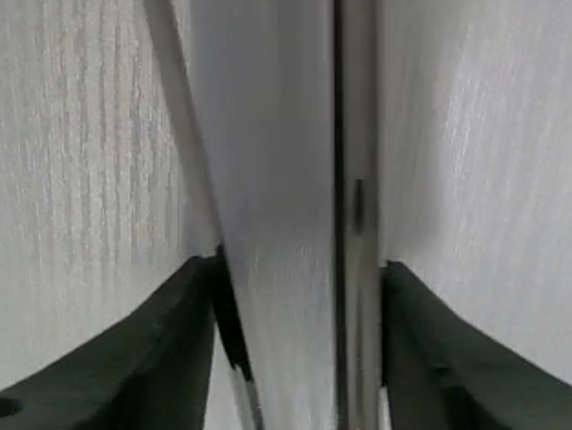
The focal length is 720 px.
[request] The spot at pixel (x=127, y=172) and the spot at pixel (x=225, y=392): which is further from the camera? Return JSON.
[reply] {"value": "spot at pixel (x=225, y=392)"}
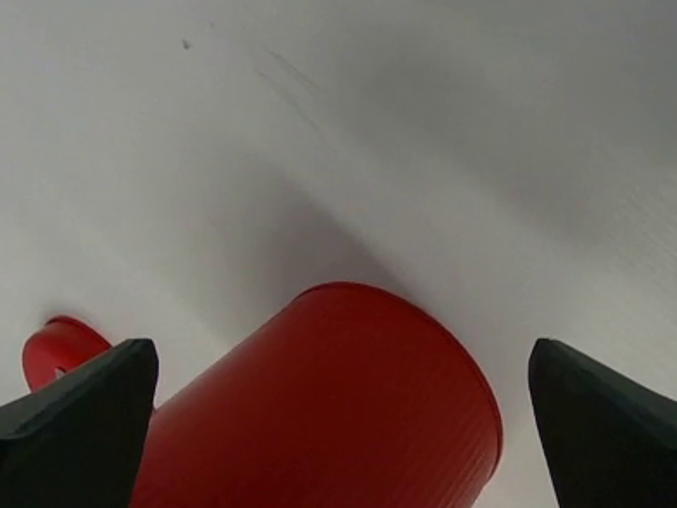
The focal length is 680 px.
[request] The spot at pixel (x=106, y=92) and the spot at pixel (x=361, y=308): which is further from the camera? Return JSON.
[reply] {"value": "spot at pixel (x=106, y=92)"}
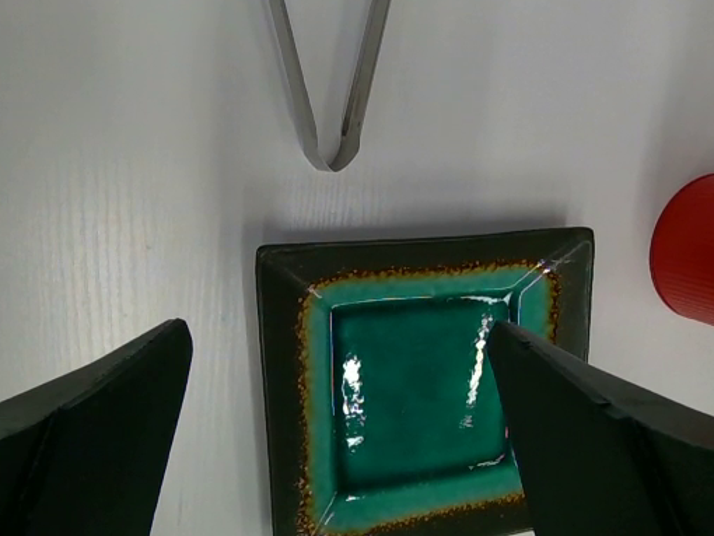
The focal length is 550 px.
[request] The spot at pixel (x=655, y=280) and the spot at pixel (x=363, y=205): which is further from the camera? Return JSON.
[reply] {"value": "spot at pixel (x=655, y=280)"}
